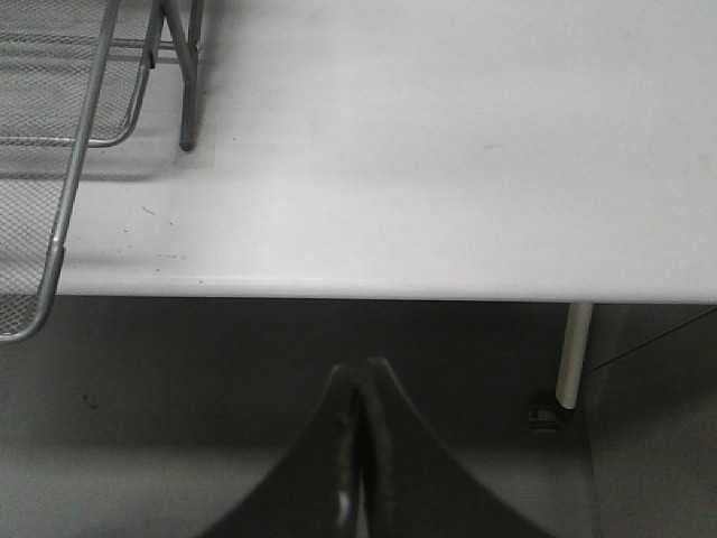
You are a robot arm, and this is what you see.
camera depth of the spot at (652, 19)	20.0 in.
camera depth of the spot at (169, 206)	16.3 in.
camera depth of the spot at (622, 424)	34.0 in.
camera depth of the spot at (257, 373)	43.4 in.
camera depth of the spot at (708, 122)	18.3 in.
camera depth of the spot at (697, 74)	19.0 in.
